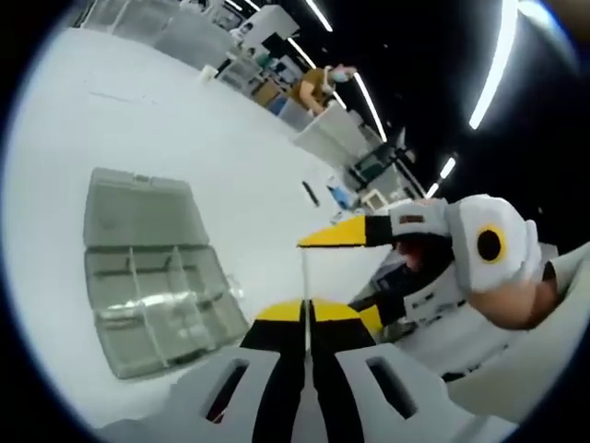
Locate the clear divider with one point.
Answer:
(305, 277)

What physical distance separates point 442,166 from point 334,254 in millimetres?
5050

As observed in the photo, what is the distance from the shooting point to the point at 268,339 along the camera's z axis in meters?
0.068

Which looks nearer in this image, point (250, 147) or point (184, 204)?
point (184, 204)

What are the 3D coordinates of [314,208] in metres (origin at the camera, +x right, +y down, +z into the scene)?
(0.041, -0.026, 0.705)

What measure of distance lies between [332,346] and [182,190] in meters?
0.294

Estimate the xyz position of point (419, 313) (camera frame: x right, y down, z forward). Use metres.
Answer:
(0.091, 0.077, 0.120)

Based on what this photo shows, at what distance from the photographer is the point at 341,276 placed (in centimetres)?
53.8

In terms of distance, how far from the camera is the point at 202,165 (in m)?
0.365

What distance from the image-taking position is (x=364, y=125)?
4.915m

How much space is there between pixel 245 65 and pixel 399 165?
468.1cm

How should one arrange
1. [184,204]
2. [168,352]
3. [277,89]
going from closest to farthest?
1. [168,352]
2. [184,204]
3. [277,89]

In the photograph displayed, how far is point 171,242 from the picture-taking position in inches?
8.12

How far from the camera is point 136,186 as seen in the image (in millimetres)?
196

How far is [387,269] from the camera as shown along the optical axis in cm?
295.0

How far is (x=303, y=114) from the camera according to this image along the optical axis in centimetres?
144.9

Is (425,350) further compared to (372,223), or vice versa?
(425,350)

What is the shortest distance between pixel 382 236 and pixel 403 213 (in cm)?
2.7
